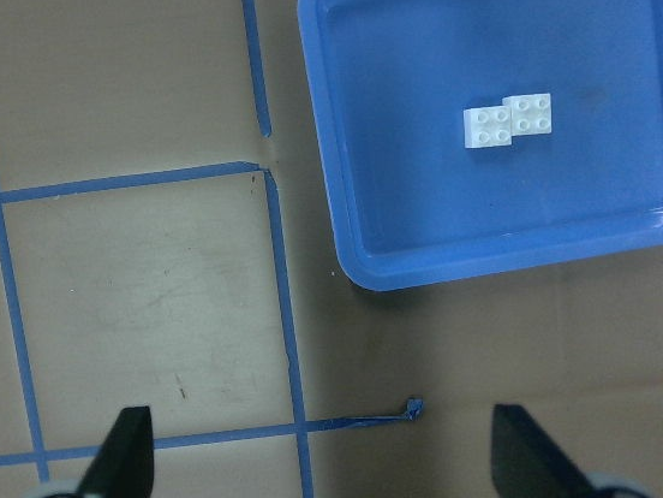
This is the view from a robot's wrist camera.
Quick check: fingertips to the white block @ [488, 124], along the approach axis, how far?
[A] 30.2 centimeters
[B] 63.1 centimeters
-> A
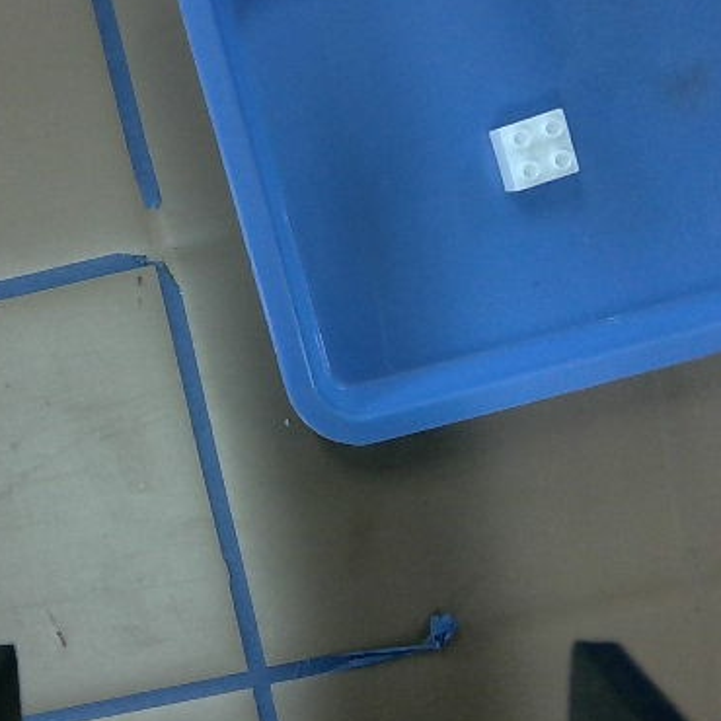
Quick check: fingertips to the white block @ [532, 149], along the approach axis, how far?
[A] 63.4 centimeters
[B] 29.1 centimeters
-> B
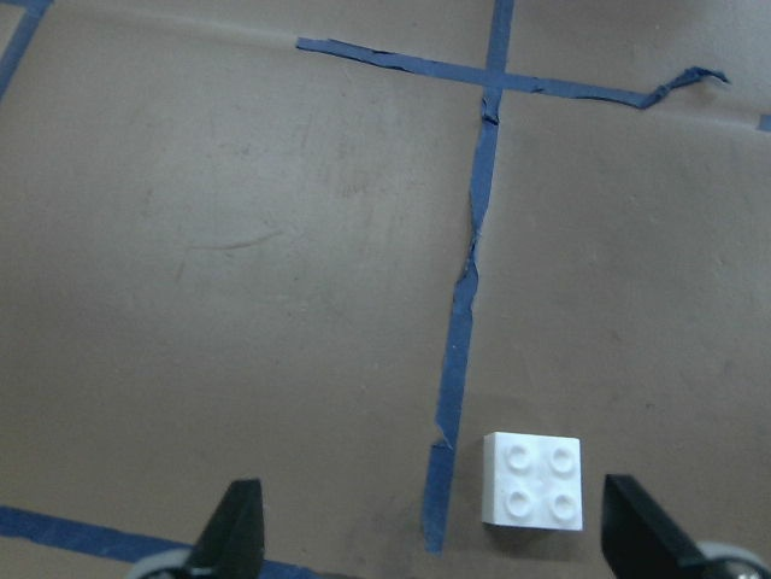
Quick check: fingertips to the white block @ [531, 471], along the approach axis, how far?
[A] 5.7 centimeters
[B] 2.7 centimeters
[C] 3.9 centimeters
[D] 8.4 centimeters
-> C
